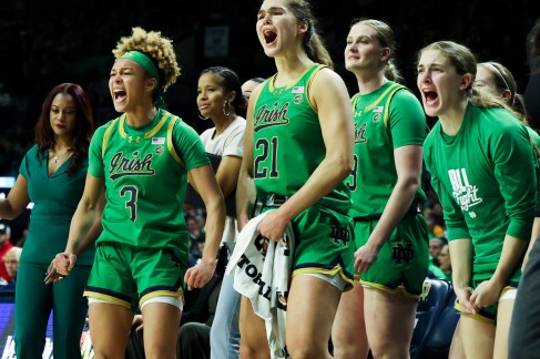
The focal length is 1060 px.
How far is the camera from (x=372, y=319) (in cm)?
429

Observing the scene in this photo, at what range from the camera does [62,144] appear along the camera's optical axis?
5241 mm

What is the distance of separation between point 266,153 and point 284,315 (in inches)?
23.8

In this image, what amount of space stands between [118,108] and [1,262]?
727 centimetres

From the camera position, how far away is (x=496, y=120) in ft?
13.0

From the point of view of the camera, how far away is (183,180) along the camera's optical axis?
14.9 feet

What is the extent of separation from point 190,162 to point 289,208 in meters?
0.89

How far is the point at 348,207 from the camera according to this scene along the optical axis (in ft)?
13.1

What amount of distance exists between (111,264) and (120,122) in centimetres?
66

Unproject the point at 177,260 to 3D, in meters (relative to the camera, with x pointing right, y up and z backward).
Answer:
(-0.39, -0.34, -4.43)

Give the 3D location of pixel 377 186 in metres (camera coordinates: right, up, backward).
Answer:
(0.45, -0.03, -4.47)

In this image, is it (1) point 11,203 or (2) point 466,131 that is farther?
(1) point 11,203

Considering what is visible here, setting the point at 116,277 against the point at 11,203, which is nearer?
the point at 116,277

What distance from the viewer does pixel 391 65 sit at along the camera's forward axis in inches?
191

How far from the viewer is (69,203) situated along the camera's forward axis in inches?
200

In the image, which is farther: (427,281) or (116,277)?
(427,281)

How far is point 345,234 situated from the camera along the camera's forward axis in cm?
391

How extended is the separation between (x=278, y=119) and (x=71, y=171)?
5.03ft

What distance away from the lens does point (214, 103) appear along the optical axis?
5106 mm

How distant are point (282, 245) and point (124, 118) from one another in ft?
3.89

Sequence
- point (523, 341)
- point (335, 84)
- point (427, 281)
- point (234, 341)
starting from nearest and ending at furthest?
point (523, 341) < point (335, 84) < point (234, 341) < point (427, 281)

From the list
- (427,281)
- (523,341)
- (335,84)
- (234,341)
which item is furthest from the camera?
(427,281)

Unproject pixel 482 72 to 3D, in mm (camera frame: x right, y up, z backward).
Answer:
(888, 447, -4435)
